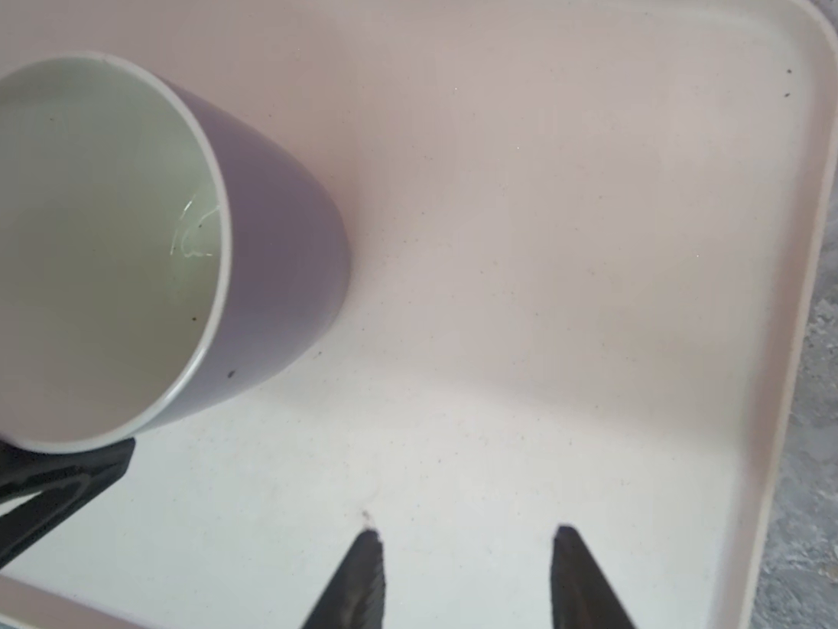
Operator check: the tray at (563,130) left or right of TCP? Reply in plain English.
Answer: With respect to the fingers, the tray at (563,130) is located on the right.
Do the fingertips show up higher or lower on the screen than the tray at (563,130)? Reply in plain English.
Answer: In the frame, the fingertips appear lower than the tray at (563,130).
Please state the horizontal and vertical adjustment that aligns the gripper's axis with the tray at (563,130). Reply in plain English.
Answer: The alignment correction needed for the tray at (563,130) in the gripper's frame is 39 mm right and 44 mm up.
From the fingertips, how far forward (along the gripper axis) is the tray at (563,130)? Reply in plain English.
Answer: Along the tool axis, the tray at (563,130) sits beyond the tool tip by 125 mm.
